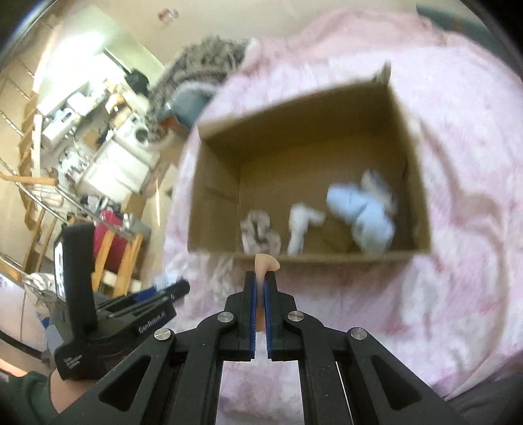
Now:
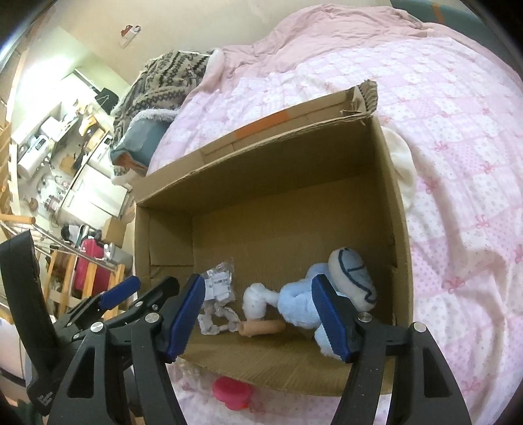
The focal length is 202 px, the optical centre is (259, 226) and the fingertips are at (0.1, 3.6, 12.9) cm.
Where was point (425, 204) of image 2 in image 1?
[432, 161]
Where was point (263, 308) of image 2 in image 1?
[307, 221]
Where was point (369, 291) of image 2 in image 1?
[393, 194]
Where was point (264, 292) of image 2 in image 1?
[307, 208]
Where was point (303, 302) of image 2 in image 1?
[348, 195]
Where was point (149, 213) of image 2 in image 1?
[211, 147]
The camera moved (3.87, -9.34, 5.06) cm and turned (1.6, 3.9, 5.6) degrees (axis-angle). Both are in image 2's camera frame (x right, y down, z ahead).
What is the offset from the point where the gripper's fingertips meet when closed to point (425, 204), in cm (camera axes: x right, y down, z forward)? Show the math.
Match in image 1: (432, 161)
Lens distortion: too large to triangulate
Depth by eye: about 18.5 cm
Right of the camera: about 20.5 cm
Down from the camera: about -2.8 cm
Offset = (right, down, depth) - fingertips = (20.5, -2.8, 18.5) - (0.1, 3.6, 12.9) = (20.4, -6.4, 5.6) cm
If I closed now, would that point be between the fingertips? no
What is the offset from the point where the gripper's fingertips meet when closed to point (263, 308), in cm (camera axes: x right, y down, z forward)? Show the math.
Match in image 1: (307, 221)
Lens distortion: small
Without the rotation = (307, 221) rotated by (-1.6, -3.9, -5.6) degrees = (292, 223)
Shift in y = 223 - 308 = -85 px
Pixels from centre = 223 - 226 = -3 px
Depth = (focal length * move down - pixels from centre * move ahead) / shift = (202 * (-9.34) - (-3) * 5.06) / (-85) = (-1886.68 - (-15.18)) / (-85) = -1871.5 / (-85) = 22.0 cm
Right of the camera: about 0.4 cm
Down from the camera: about 9.5 cm
Offset = (right, down, depth) - fingertips = (0.4, 9.5, 22.0) - (0.1, 3.6, 12.9) = (0.3, 5.9, 9.1) cm
If I closed now, would that point be between the fingertips? no
